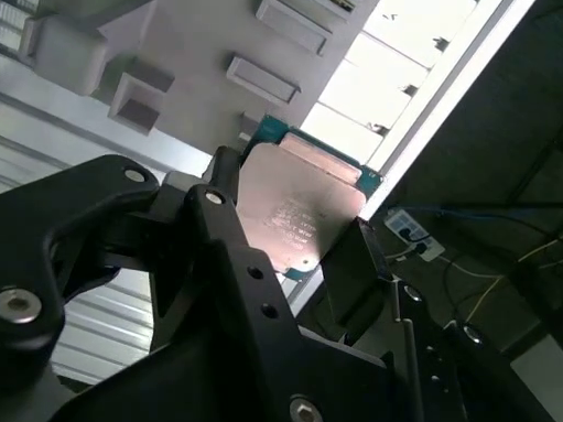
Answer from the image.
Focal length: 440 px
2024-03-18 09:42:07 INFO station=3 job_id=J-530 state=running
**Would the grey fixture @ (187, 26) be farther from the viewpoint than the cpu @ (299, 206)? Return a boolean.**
True

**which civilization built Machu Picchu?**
The Inca built Machu Picchu in the 15th century.

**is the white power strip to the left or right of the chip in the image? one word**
Right

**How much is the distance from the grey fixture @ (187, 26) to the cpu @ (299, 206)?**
23.9 cm.

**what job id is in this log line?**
J-530

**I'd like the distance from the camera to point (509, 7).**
33.4 cm.

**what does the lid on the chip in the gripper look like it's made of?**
It looks like metal.

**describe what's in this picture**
A black robotic gripper is holding a processor-like chip with a metal lid and green edges over a light grey fixture with slots, with a dark area with cables and a power strip off to the right.

